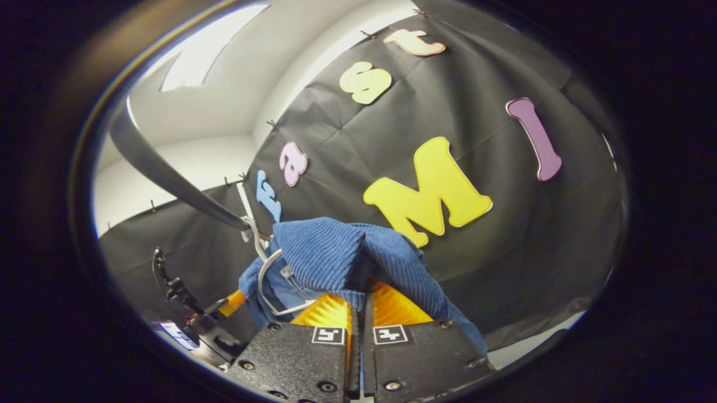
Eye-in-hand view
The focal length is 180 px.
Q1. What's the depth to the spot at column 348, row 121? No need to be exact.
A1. 65 cm

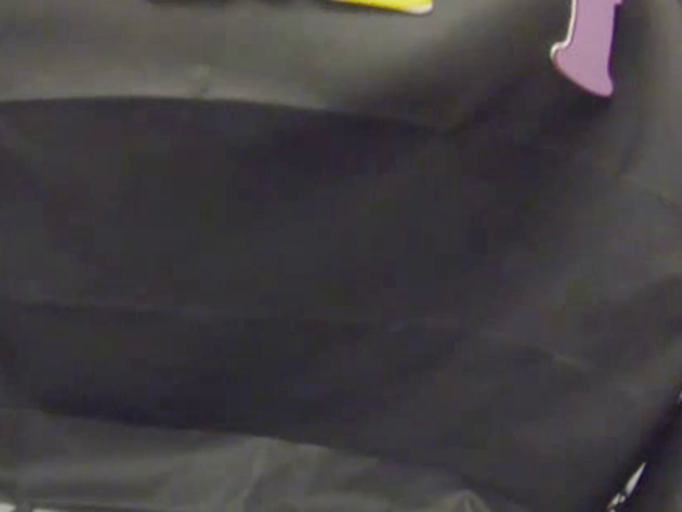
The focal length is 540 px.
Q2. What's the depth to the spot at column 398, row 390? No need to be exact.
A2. 90 cm

